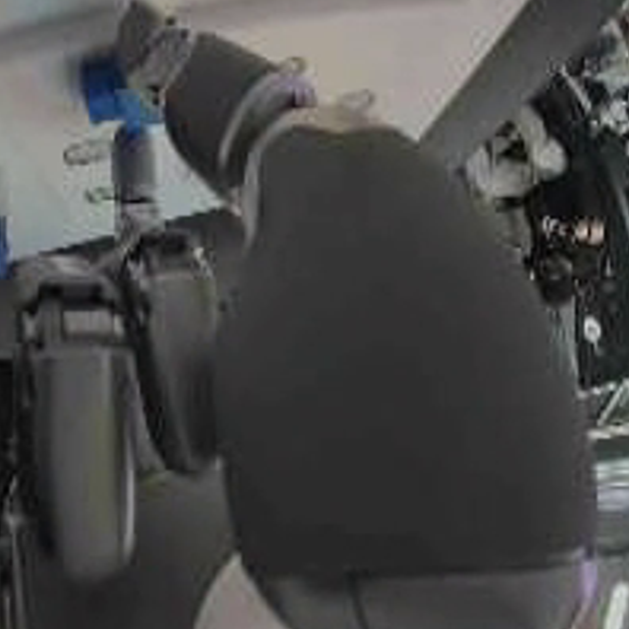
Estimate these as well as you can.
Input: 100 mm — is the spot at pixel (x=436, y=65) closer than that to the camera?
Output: Nope.
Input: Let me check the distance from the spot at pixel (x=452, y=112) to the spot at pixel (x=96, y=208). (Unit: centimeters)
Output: About 23.0 cm.
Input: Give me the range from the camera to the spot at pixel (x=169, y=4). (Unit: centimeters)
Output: About 10.9 cm.
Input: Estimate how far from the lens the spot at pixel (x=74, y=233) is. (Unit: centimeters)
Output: About 23.0 cm.
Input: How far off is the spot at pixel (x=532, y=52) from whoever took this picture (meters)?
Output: About 0.230 m.
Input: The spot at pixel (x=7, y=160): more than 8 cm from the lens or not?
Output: Yep.
